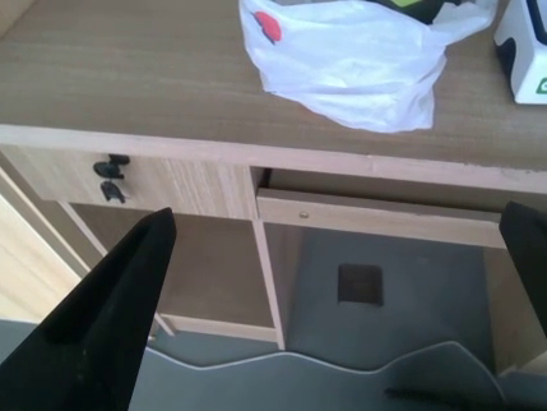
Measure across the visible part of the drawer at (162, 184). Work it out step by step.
Real span: about 29.6 cm
Edges: (18, 171), (254, 193)
Apparent span = sqrt((254 - 18)^2 + (193 - 171)^2) = 237 px
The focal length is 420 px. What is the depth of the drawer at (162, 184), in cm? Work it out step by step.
Distance from the camera = focal length * real span / apparent span = 420 * 29.6 / 237 = 52.5 cm
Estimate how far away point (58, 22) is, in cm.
51.8
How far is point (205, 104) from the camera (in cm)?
42.8
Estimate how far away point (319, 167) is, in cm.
40.5
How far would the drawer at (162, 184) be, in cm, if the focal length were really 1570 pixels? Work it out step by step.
Distance from the camera = focal length * real span / apparent span = 1570 * 29.6 / 237 = 196.1 cm
